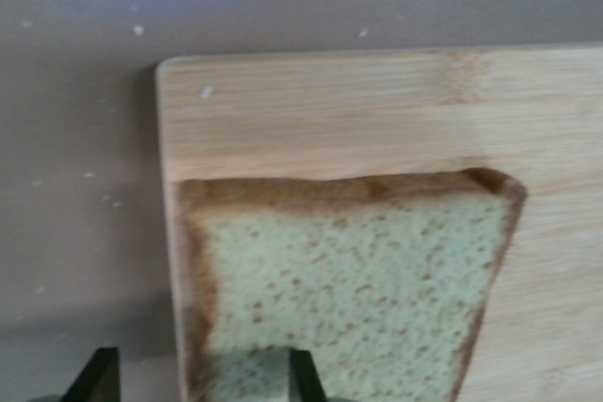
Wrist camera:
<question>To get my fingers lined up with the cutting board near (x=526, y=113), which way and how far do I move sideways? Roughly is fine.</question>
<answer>11 centimeters to the right</answer>
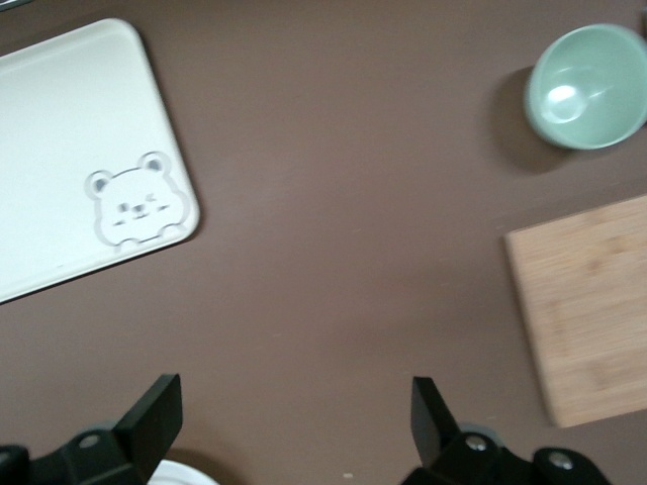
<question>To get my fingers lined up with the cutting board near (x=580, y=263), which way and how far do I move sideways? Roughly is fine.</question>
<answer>30 centimeters to the right</answer>
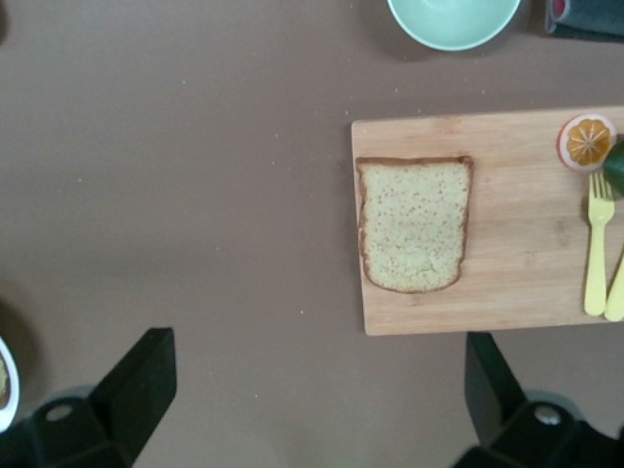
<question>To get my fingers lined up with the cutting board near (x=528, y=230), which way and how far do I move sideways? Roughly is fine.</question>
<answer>19 centimeters to the right</answer>
